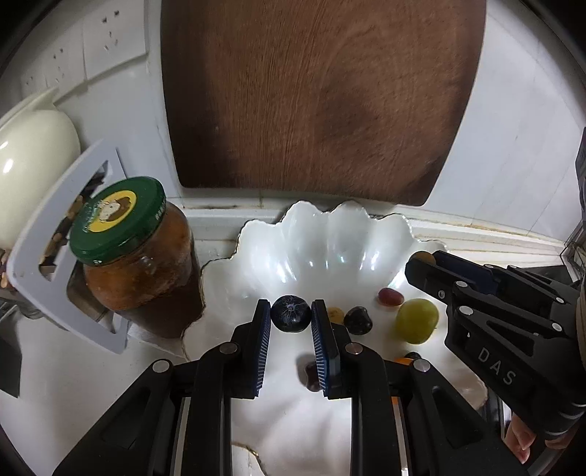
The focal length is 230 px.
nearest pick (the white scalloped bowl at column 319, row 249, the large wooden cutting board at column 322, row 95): the large wooden cutting board
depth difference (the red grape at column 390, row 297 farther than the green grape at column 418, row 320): 5 cm
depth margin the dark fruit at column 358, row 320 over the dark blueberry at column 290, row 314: 9 cm
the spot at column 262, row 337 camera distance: 9 cm
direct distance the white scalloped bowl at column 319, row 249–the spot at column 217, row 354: 20 cm
